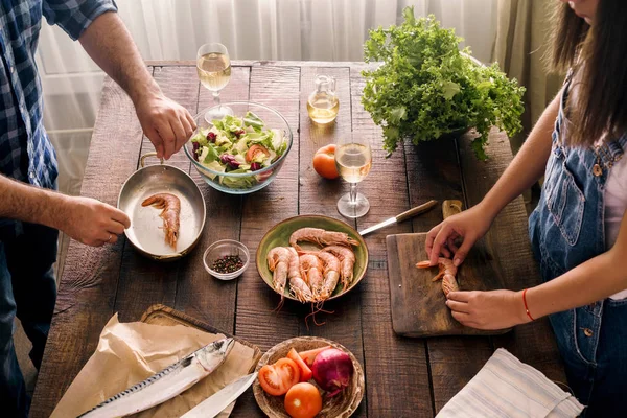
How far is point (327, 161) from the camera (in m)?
1.850
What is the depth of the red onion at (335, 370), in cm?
141.1
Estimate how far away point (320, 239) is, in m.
1.705
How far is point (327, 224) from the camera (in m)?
1.655
